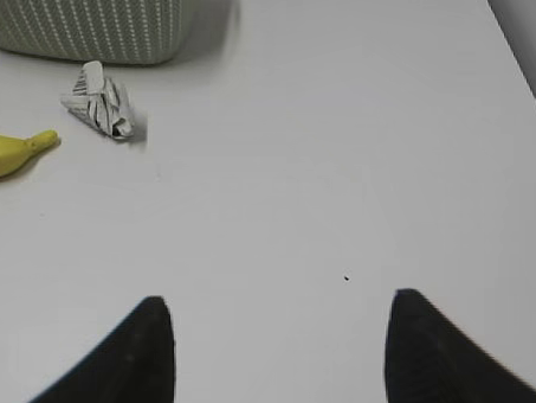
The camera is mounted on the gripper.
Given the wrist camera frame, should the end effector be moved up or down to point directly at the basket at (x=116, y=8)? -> up
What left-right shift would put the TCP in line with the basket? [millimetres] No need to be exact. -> left: 121
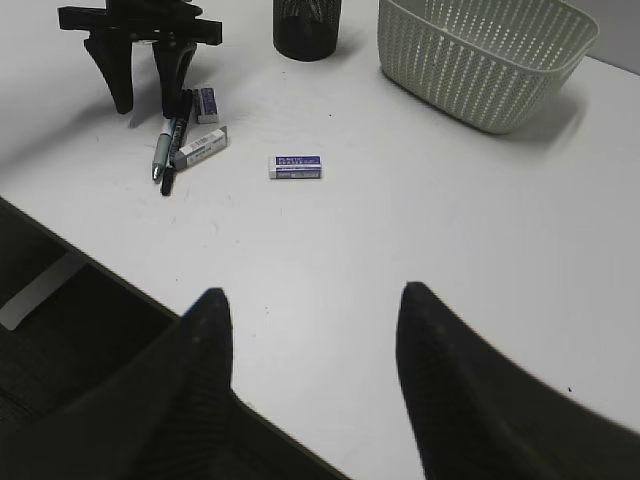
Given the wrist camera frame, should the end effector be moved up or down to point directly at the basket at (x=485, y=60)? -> up
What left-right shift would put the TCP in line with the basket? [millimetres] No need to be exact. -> right: 157
